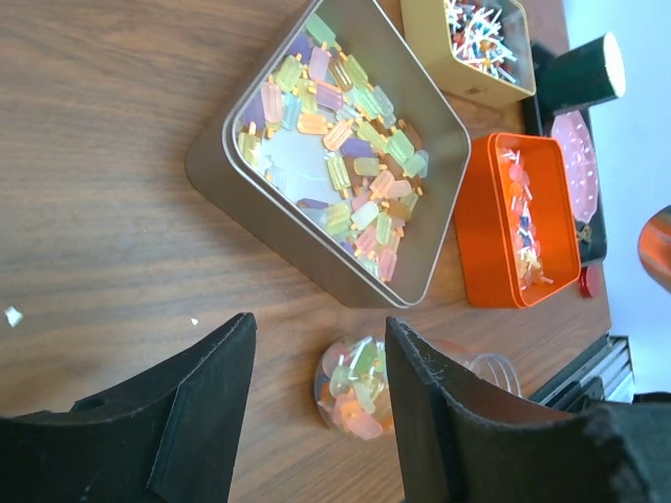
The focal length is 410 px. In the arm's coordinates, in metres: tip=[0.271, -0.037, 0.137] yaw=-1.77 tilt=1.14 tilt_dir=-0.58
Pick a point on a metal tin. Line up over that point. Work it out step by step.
Metal tin: pixel (217, 170)
Spot straight below the gripper: (189, 322)
Error right in the picture ≈ -0.003 m
Error up in the picture ≈ 0.084 m
Picture right, in the arm's axes = (cos(yaw), sin(yaw)) = (cos(-1.77), sin(-1.77)) = (-0.198, -0.980)
Picture up, in the arm's axes = (-sin(yaw), cos(yaw)) = (0.980, -0.198)
Move = error right × picture right + error up × picture up = -0.003 × (-0.198, -0.980) + 0.084 × (0.980, -0.198) = (0.083, -0.014) m
Goal = tip + move = (0.271, -0.037) + (0.083, -0.014) = (0.354, -0.051) m
Length of the move = √(0.083² + (-0.014)²) = 0.084 m
Lined up already (within 0.02 m)? 0.084 ≥ 0.02, so no
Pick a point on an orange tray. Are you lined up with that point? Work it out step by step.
Orange tray: pixel (483, 222)
Spot straight below the gripper: (189, 322)
Error right in the picture ≈ 0.288 m
Error up in the picture ≈ 0.104 m
Picture right, in the arm's axes = (cos(yaw), sin(yaw)) = (cos(-1.77), sin(-1.77)) = (-0.198, -0.980)
Picture up, in the arm's axes = (-sin(yaw), cos(yaw)) = (0.980, -0.198)
Move = error right × picture right + error up × picture up = 0.288 × (-0.198, -0.980) + 0.104 × (0.980, -0.198) = (0.045, -0.303) m
Goal = tip + move = (0.271, -0.037) + (0.045, -0.303) = (0.316, -0.340) m
Length of the move = √(0.045² + (-0.303)²) = 0.306 m
Lined up (within 0.02 m)? 0.306 ≥ 0.02, so no
